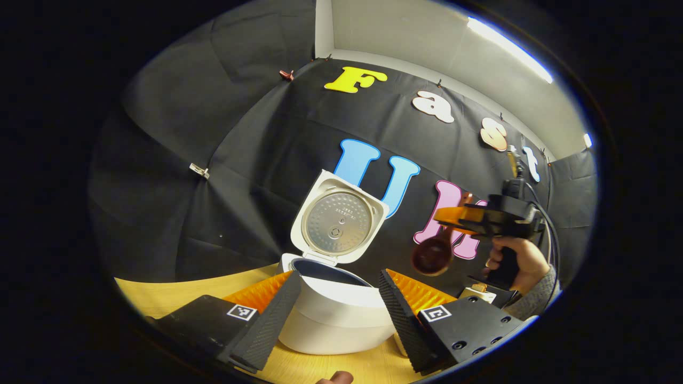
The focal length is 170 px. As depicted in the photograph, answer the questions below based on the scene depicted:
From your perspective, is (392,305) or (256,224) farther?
(256,224)

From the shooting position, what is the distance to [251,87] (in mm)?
554

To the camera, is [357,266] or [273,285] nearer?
[273,285]

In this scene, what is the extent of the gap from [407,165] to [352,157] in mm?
219

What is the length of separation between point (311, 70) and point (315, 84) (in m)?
0.20

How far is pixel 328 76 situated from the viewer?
76.9 centimetres

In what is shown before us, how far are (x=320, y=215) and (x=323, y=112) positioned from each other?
1.836ft

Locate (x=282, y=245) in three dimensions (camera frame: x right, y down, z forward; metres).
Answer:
(-0.254, 0.232, 0.673)

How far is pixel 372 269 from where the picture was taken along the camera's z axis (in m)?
0.62

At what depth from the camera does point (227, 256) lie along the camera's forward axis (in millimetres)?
571

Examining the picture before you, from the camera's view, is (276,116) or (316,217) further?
(276,116)

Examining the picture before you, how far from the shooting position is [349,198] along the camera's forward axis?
1.514 ft

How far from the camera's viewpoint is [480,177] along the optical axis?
1.922 feet

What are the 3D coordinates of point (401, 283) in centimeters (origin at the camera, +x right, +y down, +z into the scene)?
(4.7, 7.6, 11.1)

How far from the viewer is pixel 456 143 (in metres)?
0.64

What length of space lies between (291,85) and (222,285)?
1060 mm

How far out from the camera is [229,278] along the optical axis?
0.31 m
